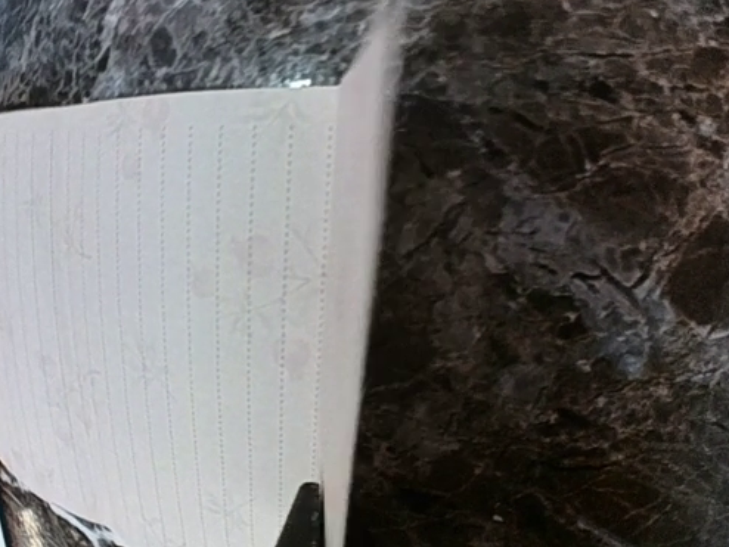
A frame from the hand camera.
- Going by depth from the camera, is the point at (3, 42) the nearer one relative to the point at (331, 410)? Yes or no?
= No
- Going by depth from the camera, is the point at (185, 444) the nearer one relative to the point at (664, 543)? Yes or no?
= No
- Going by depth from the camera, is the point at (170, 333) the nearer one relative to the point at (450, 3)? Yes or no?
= No
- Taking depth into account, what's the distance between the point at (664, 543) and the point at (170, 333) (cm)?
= 11.6
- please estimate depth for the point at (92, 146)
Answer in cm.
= 11.3
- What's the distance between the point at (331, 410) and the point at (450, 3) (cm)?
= 8.0
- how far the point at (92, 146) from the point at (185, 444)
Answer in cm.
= 8.0
